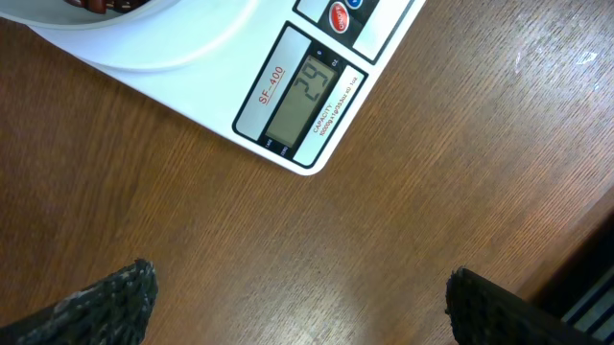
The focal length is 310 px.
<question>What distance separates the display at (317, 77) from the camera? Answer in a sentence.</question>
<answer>The display at (317, 77) is at a depth of 7.1 in.</answer>
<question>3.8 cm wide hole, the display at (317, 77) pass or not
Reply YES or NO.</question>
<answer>YES</answer>
